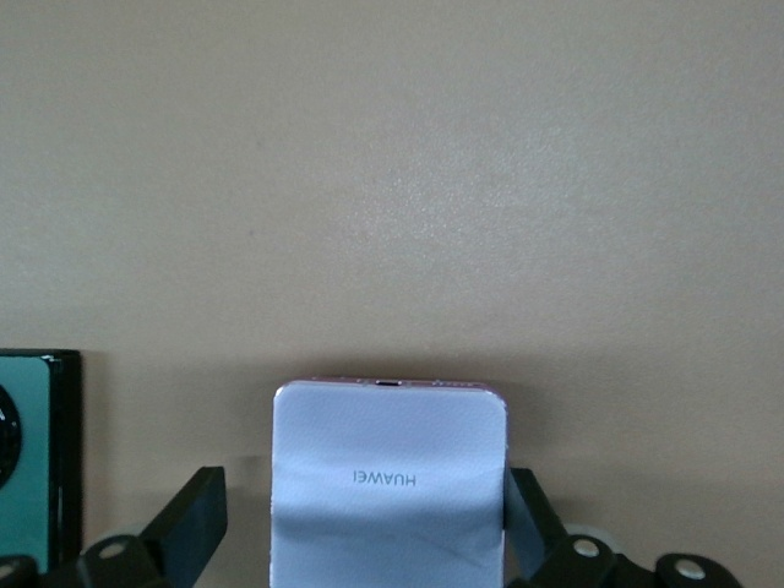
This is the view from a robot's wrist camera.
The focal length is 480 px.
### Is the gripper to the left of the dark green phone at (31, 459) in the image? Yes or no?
No

